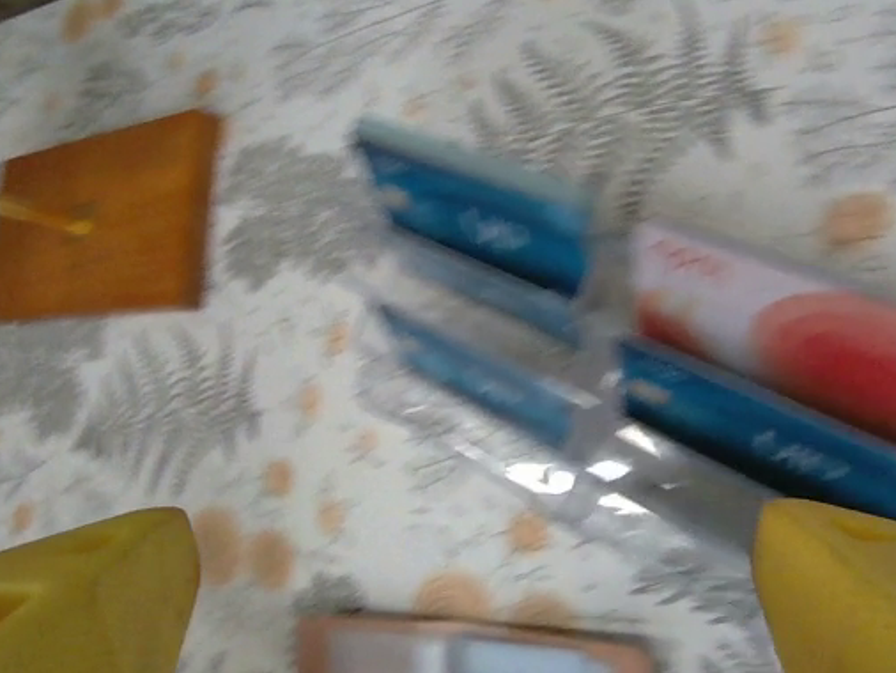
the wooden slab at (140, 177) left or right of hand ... Left.
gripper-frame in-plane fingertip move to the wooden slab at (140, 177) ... Left 0.200 m / down 0.053 m.
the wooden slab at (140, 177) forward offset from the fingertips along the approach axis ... 0.342 m.
